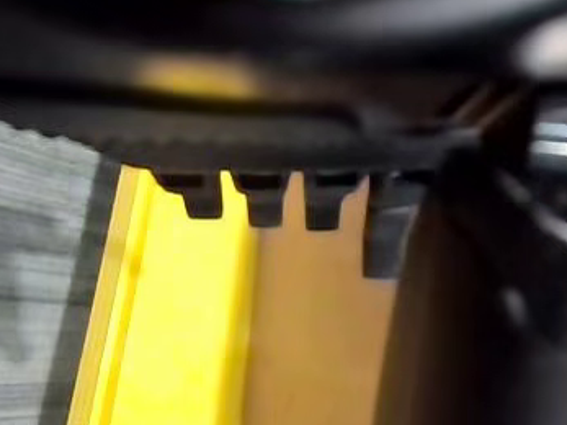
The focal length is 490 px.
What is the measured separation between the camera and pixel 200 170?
0.09 m

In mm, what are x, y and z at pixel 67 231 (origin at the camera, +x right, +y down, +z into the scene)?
(-308, 29, 709)

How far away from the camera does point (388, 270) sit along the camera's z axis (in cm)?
15.3

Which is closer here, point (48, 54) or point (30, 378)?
point (48, 54)

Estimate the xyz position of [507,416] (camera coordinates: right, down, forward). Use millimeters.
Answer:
(23, 21, 48)

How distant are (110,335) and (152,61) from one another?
505 millimetres

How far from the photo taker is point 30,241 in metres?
0.67

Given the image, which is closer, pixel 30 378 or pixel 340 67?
pixel 340 67

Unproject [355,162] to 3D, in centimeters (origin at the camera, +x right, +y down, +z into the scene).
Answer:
(1.1, -0.7, 7.4)

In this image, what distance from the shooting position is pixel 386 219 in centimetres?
13.1

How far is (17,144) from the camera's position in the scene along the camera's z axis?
2.186 feet

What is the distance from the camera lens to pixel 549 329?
4.5 cm

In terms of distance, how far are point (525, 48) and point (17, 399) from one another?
2.492 ft

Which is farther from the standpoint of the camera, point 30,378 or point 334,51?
point 30,378

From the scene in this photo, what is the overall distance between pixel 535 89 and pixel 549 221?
0.045ft

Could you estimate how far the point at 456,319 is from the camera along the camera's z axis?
54 millimetres

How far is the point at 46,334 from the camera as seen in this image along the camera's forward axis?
0.68 metres

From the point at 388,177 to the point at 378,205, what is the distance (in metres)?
0.02

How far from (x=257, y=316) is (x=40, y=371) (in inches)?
12.64

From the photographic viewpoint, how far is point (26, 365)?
2.160ft
